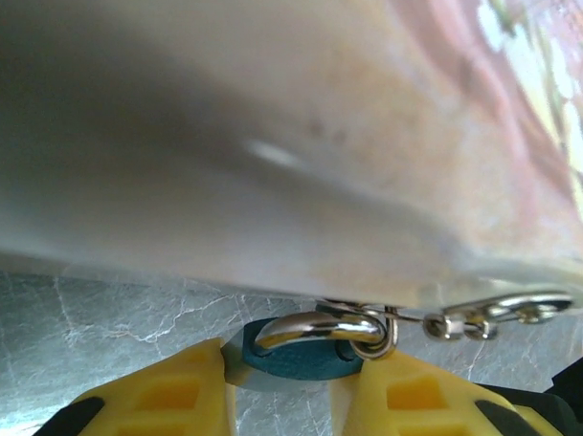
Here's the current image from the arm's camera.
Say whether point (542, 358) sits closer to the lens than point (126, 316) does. no
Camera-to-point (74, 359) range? 11.6 cm
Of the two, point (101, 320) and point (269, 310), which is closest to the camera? point (101, 320)
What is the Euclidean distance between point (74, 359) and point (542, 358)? 46.1 cm
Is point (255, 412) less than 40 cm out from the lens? yes
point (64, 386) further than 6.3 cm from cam yes
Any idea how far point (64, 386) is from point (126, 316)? 2.7 cm
